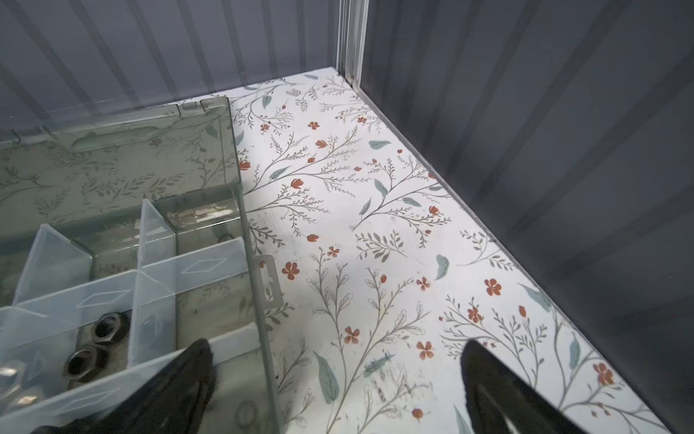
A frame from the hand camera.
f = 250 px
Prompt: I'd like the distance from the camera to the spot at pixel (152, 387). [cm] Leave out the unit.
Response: 6.6

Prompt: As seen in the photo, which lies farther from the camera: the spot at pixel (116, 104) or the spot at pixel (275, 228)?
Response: spot at pixel (116, 104)

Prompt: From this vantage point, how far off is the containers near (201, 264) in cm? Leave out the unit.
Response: 20.1

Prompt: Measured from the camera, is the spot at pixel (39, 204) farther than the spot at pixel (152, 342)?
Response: Yes.

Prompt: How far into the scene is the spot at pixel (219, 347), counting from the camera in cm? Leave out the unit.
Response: 16.7

